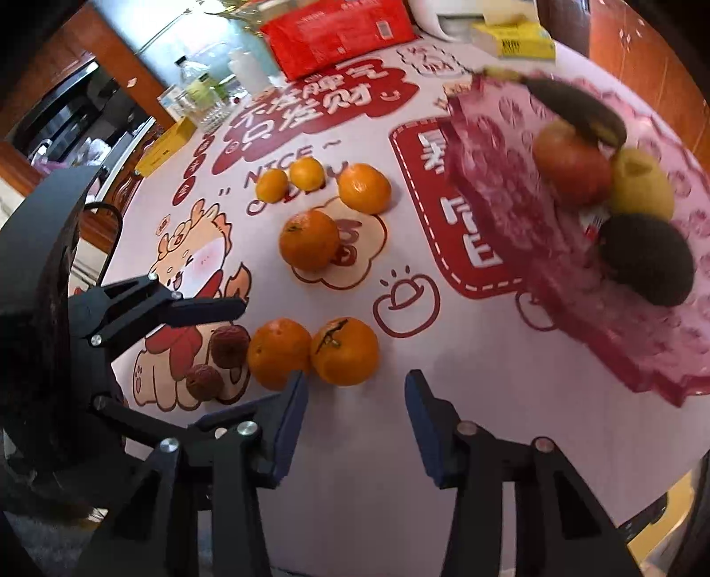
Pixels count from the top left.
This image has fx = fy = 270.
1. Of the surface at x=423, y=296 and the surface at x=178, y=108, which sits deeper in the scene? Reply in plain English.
Out of the surface at x=423, y=296 and the surface at x=178, y=108, the one further from the camera is the surface at x=178, y=108.
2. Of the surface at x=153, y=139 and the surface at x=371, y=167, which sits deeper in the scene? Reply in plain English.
Out of the surface at x=153, y=139 and the surface at x=371, y=167, the one further from the camera is the surface at x=153, y=139.
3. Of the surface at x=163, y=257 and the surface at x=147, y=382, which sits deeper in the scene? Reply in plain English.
Out of the surface at x=163, y=257 and the surface at x=147, y=382, the one further from the camera is the surface at x=163, y=257.
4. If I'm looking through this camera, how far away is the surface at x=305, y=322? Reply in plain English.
Looking through the camera, the surface at x=305, y=322 is about 19.2 cm away.
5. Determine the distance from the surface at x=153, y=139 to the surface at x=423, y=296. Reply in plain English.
The surface at x=153, y=139 and the surface at x=423, y=296 sit about 205.5 cm from each other.
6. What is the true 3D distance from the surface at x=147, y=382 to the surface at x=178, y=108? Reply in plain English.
The straight-line distance between the surface at x=147, y=382 and the surface at x=178, y=108 is 69.0 cm.
